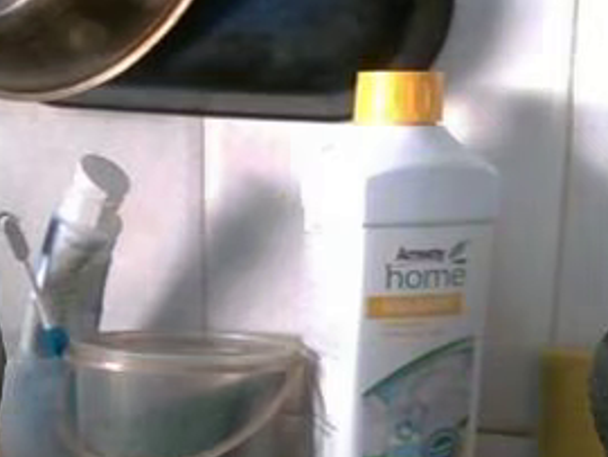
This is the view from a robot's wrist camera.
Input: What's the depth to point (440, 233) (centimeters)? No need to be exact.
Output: 40 cm
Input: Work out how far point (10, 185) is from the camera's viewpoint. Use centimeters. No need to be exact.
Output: 53 cm
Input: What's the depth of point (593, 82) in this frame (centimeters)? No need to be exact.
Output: 47 cm
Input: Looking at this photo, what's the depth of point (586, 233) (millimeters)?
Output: 477 mm
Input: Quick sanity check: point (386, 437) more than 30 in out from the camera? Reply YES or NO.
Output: NO
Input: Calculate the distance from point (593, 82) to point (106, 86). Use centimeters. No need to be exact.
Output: 25 cm
